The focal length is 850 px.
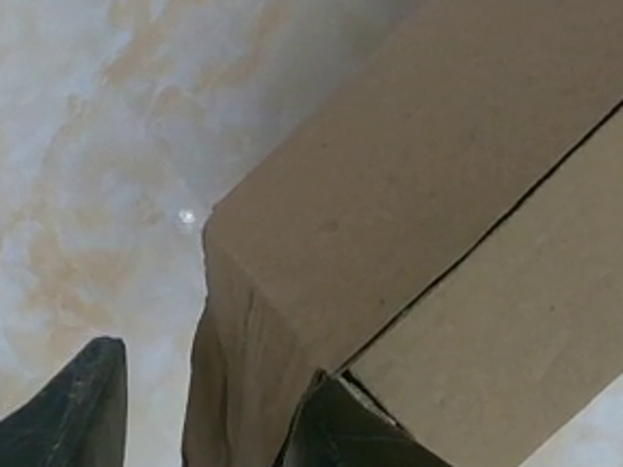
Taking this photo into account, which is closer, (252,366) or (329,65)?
(252,366)

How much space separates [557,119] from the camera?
142 millimetres

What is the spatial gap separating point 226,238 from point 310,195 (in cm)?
1.6

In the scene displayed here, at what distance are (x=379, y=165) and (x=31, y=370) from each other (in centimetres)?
22.2

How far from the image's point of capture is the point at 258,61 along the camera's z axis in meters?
0.32

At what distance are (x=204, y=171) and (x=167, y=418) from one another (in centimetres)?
9.7

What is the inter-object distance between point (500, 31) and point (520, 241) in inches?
1.45

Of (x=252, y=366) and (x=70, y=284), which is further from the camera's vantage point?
(x=70, y=284)

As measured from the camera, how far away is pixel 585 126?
14.1cm

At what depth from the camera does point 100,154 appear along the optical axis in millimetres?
318

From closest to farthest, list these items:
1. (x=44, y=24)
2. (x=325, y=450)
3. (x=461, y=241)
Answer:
1. (x=325, y=450)
2. (x=461, y=241)
3. (x=44, y=24)

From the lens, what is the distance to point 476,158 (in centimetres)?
14.2

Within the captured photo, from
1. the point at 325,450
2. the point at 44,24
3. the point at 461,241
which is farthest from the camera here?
the point at 44,24

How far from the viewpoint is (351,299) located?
13.4 centimetres

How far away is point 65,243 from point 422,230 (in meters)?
0.21

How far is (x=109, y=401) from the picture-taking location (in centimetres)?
11.3

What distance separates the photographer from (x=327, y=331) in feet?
0.43

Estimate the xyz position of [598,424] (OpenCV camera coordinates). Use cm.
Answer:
(11.0, 7.5, 34.5)

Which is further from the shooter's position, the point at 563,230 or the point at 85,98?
the point at 85,98

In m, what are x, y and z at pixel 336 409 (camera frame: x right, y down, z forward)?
(0.003, 0.023, 0.110)

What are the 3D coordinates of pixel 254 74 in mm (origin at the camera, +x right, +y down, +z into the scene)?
(-22, -61, 324)

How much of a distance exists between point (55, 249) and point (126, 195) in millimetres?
35

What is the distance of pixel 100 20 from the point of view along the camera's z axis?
0.32 m
